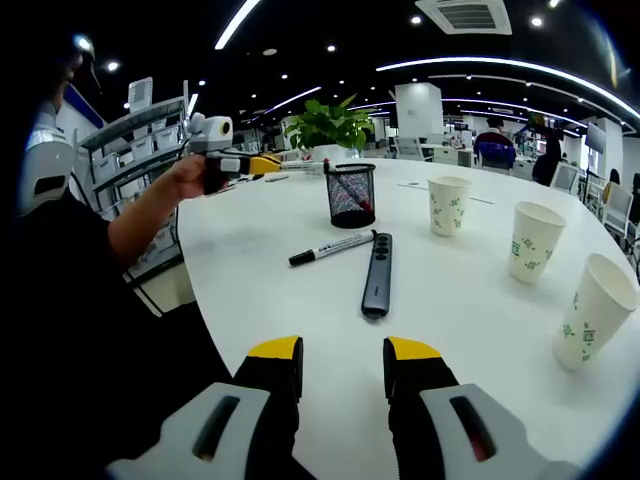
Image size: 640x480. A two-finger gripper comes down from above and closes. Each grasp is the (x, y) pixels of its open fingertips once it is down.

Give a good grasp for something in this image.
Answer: [[361, 262], [401, 260]]

